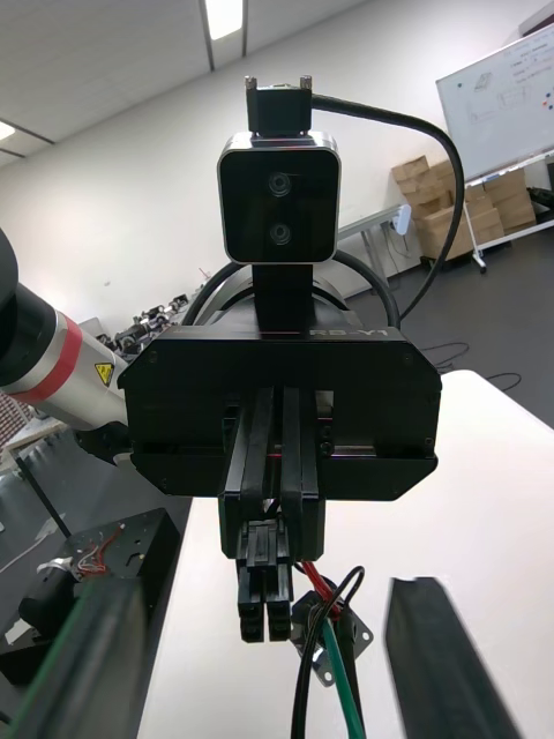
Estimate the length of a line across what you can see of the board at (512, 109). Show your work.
True size: about 91.0 cm
Edge pixels: (491, 54), (530, 157)
Size in the image = sqrt((530 - 491)^2 + (157 - 54)^2) = 110 px
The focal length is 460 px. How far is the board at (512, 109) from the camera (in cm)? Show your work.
Depth = focal length * true size / size in the image = 460 * 91.0 / 110 = 380.5 cm
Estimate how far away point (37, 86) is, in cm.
347.4
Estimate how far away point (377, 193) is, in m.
4.52
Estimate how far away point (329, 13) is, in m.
4.06
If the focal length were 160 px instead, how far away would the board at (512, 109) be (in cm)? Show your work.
Depth = focal length * true size / size in the image = 160 * 91.0 / 110 = 132.4 cm
